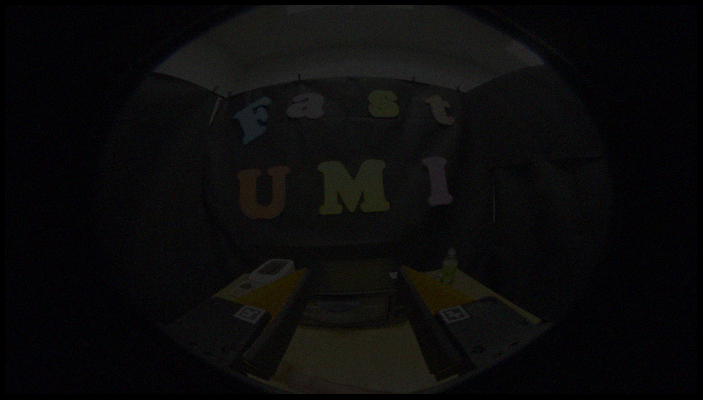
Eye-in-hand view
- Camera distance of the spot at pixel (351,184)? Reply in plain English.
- 90.6cm or so.
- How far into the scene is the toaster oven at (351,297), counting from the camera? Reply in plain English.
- Around 37.3cm.
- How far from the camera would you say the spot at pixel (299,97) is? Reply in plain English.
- Looks like 90.7cm.
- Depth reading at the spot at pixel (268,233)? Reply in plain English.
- About 83.0cm.
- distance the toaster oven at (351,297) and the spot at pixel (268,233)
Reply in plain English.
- Approximately 64.2cm.
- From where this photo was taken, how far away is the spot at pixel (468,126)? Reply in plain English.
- About 95.9cm from the camera.
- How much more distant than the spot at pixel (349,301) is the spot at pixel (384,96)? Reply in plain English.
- I'd say 59.2cm.
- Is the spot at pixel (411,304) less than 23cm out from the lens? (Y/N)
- Y.
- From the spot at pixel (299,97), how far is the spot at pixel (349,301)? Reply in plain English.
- Just about 126.2cm.
